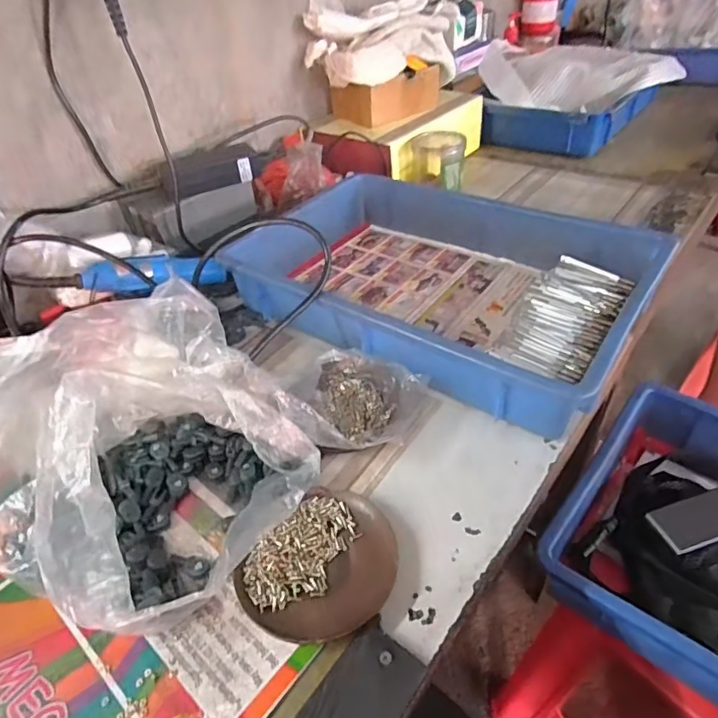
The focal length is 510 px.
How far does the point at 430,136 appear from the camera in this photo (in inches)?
31.82

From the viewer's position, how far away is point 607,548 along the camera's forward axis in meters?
0.540

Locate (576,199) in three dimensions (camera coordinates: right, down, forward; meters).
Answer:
(0.352, -0.258, 0.823)

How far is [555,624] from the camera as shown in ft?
2.066

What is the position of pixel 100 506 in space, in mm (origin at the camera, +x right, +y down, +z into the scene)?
(-187, 107, 366)

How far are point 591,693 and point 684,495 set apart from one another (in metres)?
0.463

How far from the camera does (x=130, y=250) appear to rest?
629mm

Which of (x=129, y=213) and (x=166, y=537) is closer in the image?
(x=166, y=537)

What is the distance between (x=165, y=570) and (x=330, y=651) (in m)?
0.137

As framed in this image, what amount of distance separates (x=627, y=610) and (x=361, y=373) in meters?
0.309

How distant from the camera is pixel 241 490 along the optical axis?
43.3 cm

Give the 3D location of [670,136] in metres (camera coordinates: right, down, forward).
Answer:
(0.645, -0.462, 1.051)

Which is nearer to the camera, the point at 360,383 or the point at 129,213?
the point at 360,383

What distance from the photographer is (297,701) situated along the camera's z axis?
1.034 feet

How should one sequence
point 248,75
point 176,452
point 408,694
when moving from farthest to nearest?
point 248,75, point 176,452, point 408,694

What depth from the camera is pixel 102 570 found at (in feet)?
1.182

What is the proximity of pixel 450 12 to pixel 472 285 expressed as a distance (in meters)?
0.641

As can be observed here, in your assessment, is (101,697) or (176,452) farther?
(176,452)

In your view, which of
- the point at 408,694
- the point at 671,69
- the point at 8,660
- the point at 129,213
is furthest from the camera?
the point at 671,69

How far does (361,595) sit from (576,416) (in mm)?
246

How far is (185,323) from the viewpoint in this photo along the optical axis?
1.657 feet

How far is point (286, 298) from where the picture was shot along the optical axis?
57.0 cm

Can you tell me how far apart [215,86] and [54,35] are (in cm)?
22.9
